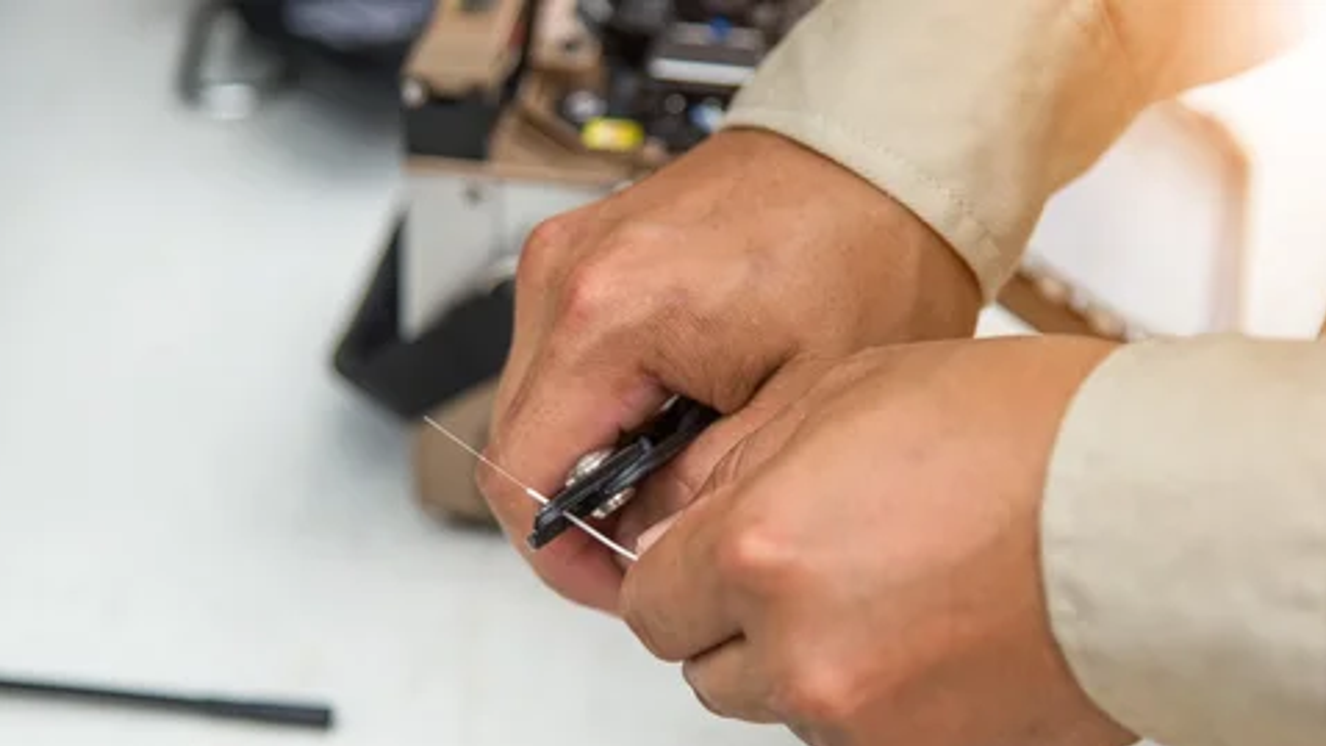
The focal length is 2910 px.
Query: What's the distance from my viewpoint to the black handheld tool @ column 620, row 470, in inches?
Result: Around 26.8 inches.
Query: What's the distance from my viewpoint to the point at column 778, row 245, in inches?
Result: Around 27.2 inches.
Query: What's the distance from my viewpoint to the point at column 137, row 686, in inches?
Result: Around 32.9 inches.
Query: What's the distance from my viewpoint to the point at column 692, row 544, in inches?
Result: Around 24.1 inches.
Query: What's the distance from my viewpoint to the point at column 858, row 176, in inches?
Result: Around 27.7 inches.
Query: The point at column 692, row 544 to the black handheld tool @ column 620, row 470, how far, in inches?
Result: Close to 2.8 inches.
